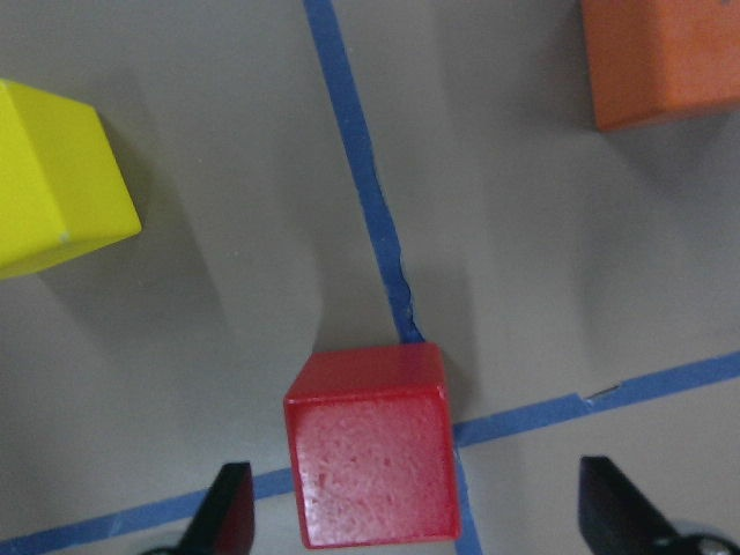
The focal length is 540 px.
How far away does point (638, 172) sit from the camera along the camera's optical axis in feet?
0.629

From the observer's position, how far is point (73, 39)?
19.5 centimetres

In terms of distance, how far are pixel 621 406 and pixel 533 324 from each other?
0.152 feet

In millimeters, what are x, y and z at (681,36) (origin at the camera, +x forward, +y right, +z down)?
(139, 81, -63)

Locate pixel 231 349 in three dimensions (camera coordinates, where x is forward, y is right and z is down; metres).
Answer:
(0.208, -0.054, 0.028)

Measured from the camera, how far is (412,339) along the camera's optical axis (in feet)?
0.671

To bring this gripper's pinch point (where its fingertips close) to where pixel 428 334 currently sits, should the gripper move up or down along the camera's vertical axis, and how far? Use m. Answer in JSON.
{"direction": "up", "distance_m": 0.036}

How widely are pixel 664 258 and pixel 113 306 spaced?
8.16 inches

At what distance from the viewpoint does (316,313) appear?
205mm

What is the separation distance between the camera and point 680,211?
0.632 ft

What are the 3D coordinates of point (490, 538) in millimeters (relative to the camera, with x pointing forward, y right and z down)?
(213, 47, 103)

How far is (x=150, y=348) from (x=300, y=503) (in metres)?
0.088

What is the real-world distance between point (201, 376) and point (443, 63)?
0.148 metres

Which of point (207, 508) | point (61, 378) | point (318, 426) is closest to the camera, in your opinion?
point (207, 508)

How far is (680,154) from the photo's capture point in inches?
7.49

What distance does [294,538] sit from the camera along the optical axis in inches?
8.58

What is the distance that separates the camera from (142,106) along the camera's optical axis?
19.6 centimetres

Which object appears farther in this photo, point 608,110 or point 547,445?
point 547,445

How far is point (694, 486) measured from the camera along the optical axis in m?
0.206

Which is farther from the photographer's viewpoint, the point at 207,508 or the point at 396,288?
the point at 396,288

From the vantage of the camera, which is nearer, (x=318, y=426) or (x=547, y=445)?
(x=318, y=426)

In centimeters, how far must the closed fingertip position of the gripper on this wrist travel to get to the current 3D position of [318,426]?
3.1

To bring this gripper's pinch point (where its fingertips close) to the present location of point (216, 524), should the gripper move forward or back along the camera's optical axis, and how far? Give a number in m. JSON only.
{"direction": "back", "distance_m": 0.046}

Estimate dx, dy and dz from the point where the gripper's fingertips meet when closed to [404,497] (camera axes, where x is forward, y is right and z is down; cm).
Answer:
(0.3, -0.2, 0.9)

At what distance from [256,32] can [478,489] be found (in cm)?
19.1

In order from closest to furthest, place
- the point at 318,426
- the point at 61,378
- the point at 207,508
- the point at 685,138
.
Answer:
the point at 207,508, the point at 318,426, the point at 685,138, the point at 61,378
